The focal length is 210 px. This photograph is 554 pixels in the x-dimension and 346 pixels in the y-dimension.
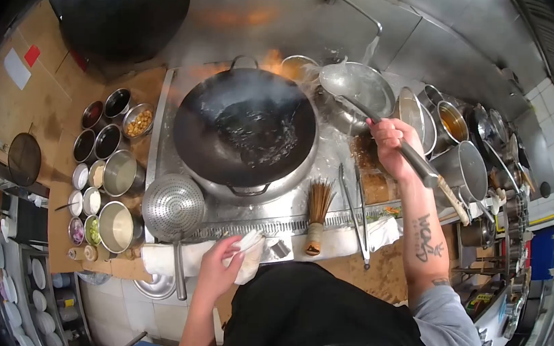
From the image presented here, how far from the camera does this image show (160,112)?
2.511 ft

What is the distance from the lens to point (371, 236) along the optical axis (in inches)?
27.29

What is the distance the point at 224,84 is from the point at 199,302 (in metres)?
0.652

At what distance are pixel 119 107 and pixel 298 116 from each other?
0.750 metres

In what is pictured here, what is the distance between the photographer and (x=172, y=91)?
81.7 cm

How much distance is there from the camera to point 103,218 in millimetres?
555

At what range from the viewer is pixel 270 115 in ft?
2.290

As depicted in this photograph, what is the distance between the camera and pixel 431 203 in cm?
29.6

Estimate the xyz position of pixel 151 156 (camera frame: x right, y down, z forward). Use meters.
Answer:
(-0.492, -0.068, 0.711)

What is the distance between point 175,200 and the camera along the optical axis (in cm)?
68.9

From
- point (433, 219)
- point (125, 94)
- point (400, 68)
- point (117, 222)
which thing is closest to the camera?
point (433, 219)

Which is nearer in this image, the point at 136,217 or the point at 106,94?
the point at 136,217

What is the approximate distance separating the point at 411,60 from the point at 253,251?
1249 mm

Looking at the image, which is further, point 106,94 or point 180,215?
point 106,94

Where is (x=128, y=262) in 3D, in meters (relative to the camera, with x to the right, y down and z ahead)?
(-0.553, 0.323, 0.574)

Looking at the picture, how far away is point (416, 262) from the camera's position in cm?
30.1

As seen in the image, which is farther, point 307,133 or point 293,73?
point 293,73

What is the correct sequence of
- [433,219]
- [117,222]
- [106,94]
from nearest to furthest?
[433,219] → [117,222] → [106,94]

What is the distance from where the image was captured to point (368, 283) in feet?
4.310

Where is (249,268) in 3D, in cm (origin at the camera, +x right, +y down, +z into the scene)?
(-8.4, 28.2, 56.7)

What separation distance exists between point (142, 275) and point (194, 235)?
0.927ft

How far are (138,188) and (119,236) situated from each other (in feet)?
0.652

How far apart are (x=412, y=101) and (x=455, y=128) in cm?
37.1
